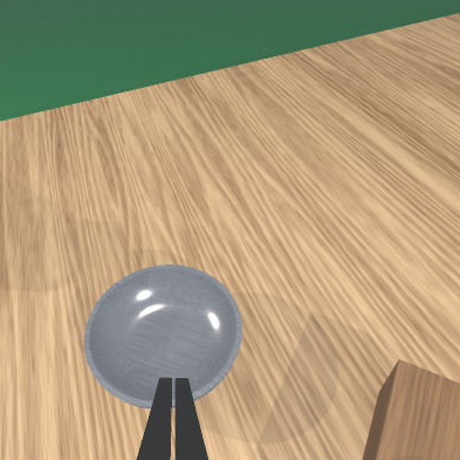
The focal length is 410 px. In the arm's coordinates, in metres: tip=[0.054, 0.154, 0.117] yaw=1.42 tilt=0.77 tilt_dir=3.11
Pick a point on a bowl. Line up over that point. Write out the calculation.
Bowl: at (163, 333)
Going straight down, the gripper lands at: (190, 445)
Gap right in the picture ≈ -0.016 m
Gap up in the picture ≈ 0.062 m
Picture right, in the arm's axes = (cos(yaw), sin(yaw)) = (cos(1.42), sin(1.42)) = (0.150, 0.989)
Picture up, in the arm's axes = (-sin(yaw), cos(yaw)) = (-0.989, 0.150)
Move = gap right × picture right + gap up × picture up = -0.016 × (0.150, 0.989) + 0.062 × (-0.989, 0.150) = (-0.064, -0.007) m
Goal = tip + move = (0.054, 0.154) + (-0.064, -0.007) = (-0.010, 0.147) m
Length of the move = √((-0.064)² + (-0.007)²) = 0.064 m
Lined up already (within 0.02 m)? 0.064 ≥ 0.02, so no
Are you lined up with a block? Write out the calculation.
Block: at (417, 444)
Going straight down, the gripper lands at: (190, 445)
Gap right in the picture ≈ 0.094 m
Gap up in the picture ≈ -0.013 m
Picture right, in the arm's axes = (cos(yaw), sin(yaw)) = (cos(1.42), sin(1.42)) = (0.150, 0.989)
Picture up, in the arm's axes = (-sin(yaw), cos(yaw)) = (-0.989, 0.150)
Move = gap right × picture right + gap up × picture up = 0.094 × (0.150, 0.989) + (-0.013) × (-0.989, 0.150) = (0.027, 0.091) m
Goal = tip + move = (0.054, 0.154) + (0.027, 0.091) = (0.081, 0.245) m
Length of the move = √(0.027² + 0.091²) = 0.095 m
Lined up (within 0.02 m)? 0.095 ≥ 0.02, so no
